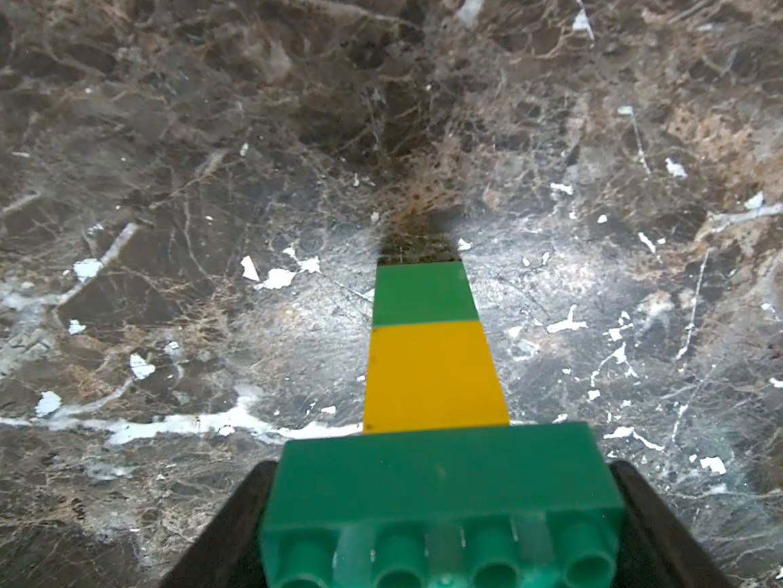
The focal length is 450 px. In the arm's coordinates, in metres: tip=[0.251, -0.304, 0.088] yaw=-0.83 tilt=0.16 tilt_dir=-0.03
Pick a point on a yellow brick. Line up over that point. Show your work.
Yellow brick: pixel (430, 375)
Spot straight below the gripper: (438, 488)
Error right in the picture ≈ 0.000 m
Error up in the picture ≈ 0.011 m
Picture right, in the arm's axes = (cos(yaw), sin(yaw)) = (cos(-0.83), sin(-0.83)) = (0.675, -0.738)
Picture up, in the arm's axes = (-sin(yaw), cos(yaw)) = (0.738, 0.675)
Move = error right · picture right + error up · picture up = 0.000 · (0.675, -0.738) + 0.011 · (0.738, 0.675) = (0.008, 0.007) m
Target = tip + move = (0.251, -0.304) + (0.008, 0.007) = (0.259, -0.297) m
Distance to move = √(0.008² + 0.007²) = 0.011 m
Already lined up (within 0.02 m)? 0.011 < 0.02, so yes
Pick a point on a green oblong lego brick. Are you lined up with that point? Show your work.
Green oblong lego brick: pixel (441, 485)
Spot straight below the gripper: (438, 488)
Error right in the picture ≈ -0.001 m
Error up in the picture ≈ 0.011 m
Picture right, in the arm's axes = (cos(yaw), sin(yaw)) = (cos(-0.83), sin(-0.83)) = (0.675, -0.738)
Picture up, in the arm's axes = (-sin(yaw), cos(yaw)) = (0.738, 0.675)
Move = error right · picture right + error up · picture up = -0.001 · (0.675, -0.738) + 0.011 · (0.738, 0.675) = (0.007, 0.008) m
Target = tip + move = (0.251, -0.304) + (0.007, 0.008) = (0.258, -0.296) m
Distance to move = √(0.007² + 0.008²) = 0.011 m
Lined up (within 0.02 m)? 0.011 < 0.02, so yes
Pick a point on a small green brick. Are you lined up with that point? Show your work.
Small green brick: pixel (424, 292)
Spot straight below the gripper: (438, 488)
Error right in the picture ≈ 0.002 m
Error up in the picture ≈ 0.012 m
Picture right, in the arm's axes = (cos(yaw), sin(yaw)) = (cos(-0.83), sin(-0.83)) = (0.675, -0.738)
Picture up, in the arm's axes = (-sin(yaw), cos(yaw)) = (0.738, 0.675)
Move = error right · picture right + error up · picture up = 0.002 · (0.675, -0.738) + 0.012 · (0.738, 0.675) = (0.010, 0.007) m
Target = tip + move = (0.251, -0.304) + (0.010, 0.007) = (0.261, -0.297) m
Distance to move = √(0.010² + 0.007²) = 0.012 m
Lined up (within 0.02 m)? 0.012 < 0.02, so yes
